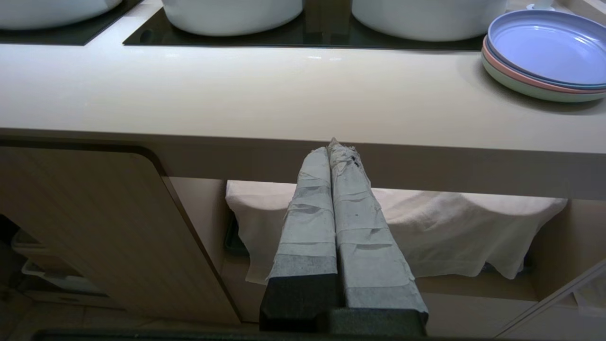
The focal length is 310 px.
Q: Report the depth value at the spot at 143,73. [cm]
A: 53.1 cm
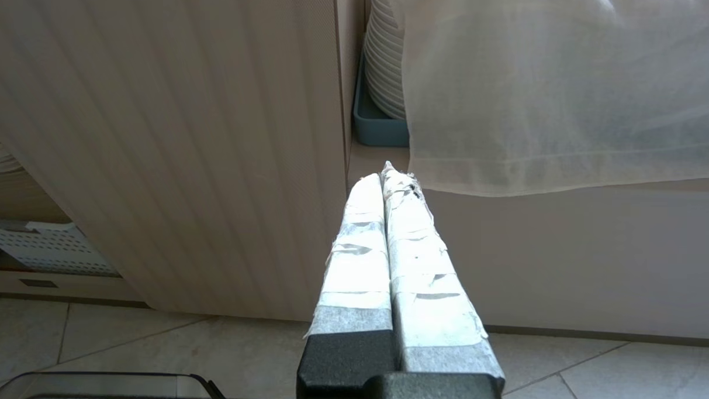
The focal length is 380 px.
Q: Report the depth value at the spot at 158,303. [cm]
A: 71.7 cm
